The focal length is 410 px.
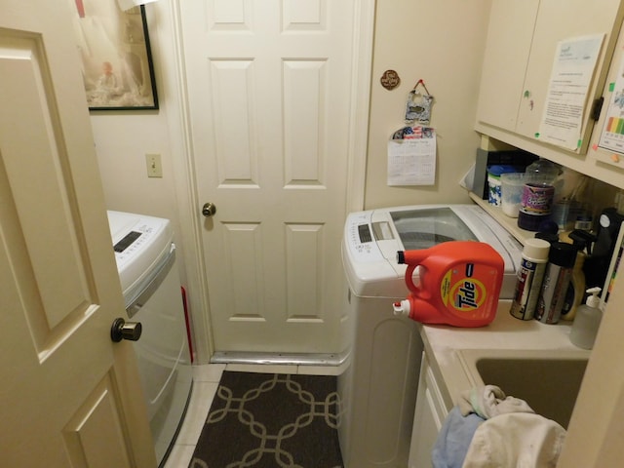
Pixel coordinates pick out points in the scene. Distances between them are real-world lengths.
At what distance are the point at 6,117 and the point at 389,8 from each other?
1464 millimetres

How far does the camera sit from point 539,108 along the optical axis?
1.17m

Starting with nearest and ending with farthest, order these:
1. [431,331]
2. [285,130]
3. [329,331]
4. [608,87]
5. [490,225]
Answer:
[608,87]
[431,331]
[490,225]
[285,130]
[329,331]

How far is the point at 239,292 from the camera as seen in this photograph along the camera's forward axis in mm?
2248

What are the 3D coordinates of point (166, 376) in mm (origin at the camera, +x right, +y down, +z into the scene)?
(-599, 587, 1687)

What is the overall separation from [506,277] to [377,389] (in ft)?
1.96

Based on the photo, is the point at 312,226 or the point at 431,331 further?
the point at 312,226

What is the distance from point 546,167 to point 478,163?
0.98ft

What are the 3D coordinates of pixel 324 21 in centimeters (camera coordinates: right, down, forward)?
(5, -91, 177)

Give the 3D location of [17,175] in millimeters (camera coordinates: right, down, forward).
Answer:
(-473, -93, 659)

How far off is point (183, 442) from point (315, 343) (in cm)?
84

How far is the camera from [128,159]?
1.96 meters

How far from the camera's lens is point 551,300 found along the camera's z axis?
1.16 metres

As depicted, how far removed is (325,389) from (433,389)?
1112 millimetres

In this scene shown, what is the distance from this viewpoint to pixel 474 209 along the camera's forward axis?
1.79 m

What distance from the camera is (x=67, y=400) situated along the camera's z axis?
80 cm

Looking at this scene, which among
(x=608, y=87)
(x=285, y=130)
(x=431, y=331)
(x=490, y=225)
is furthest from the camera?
(x=285, y=130)

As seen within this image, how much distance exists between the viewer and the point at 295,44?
5.91 ft

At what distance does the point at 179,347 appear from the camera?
1.88 meters

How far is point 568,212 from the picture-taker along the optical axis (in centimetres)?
135

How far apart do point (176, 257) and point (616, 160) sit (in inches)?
72.4

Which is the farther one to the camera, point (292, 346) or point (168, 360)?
point (292, 346)
